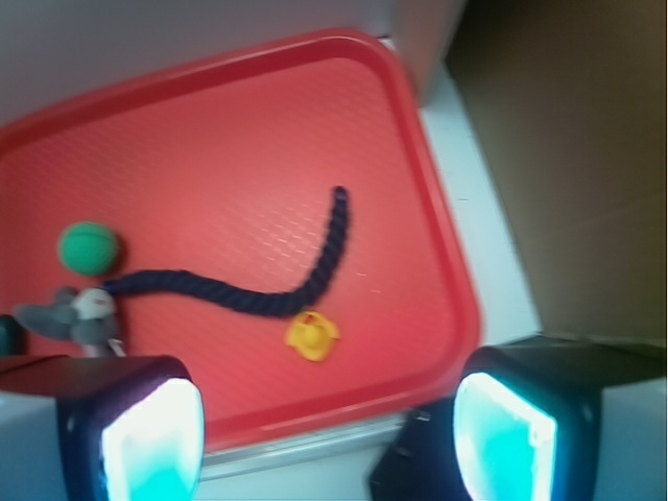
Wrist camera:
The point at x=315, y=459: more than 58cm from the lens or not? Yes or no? No.
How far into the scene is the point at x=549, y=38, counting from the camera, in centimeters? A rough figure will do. Around 19cm.
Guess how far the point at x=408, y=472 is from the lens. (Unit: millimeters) About 233mm from the camera.
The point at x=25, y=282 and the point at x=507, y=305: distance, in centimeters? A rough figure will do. They're about 41cm apart.
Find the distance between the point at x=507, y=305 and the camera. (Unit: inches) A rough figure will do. Estimated at 10in.
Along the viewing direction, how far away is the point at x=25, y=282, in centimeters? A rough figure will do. 28cm or so.
